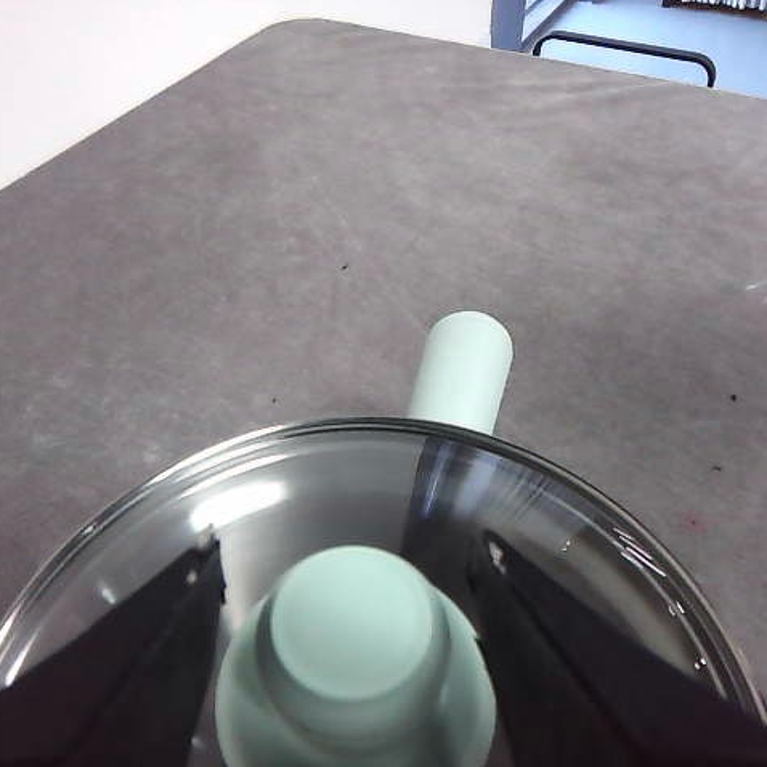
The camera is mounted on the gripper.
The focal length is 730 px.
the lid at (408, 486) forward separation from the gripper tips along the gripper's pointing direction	7.0 cm
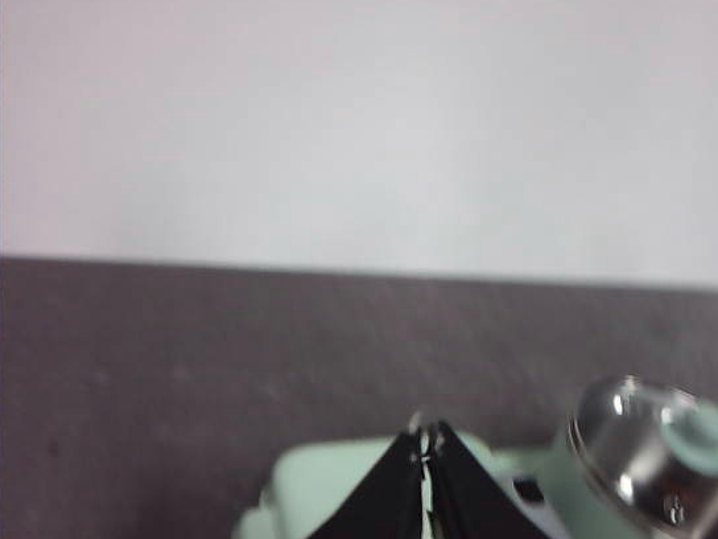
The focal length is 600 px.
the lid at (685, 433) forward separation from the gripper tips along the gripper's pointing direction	23.7 cm
